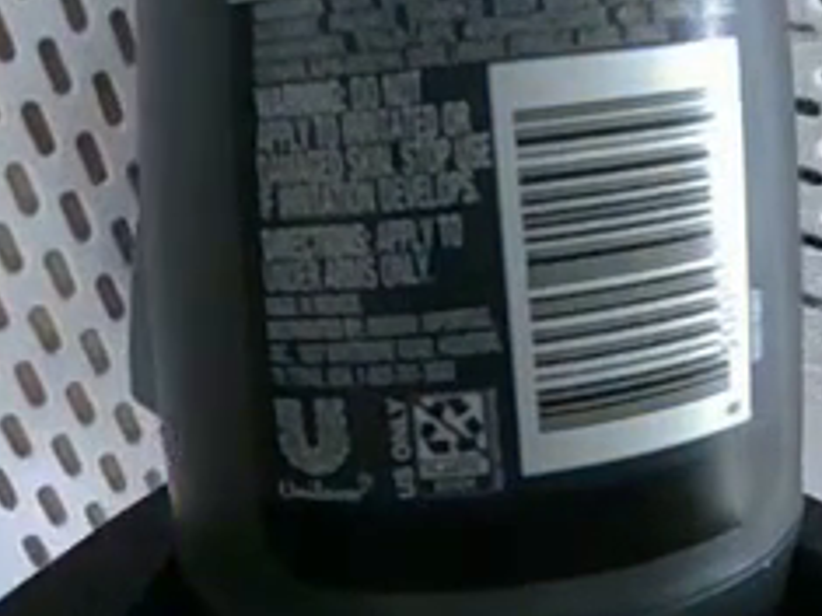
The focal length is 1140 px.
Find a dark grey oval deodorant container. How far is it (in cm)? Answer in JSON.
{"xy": [470, 239], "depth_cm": 7.1}
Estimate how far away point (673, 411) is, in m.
0.074
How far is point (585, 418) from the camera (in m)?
0.073
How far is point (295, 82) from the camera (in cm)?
7.2
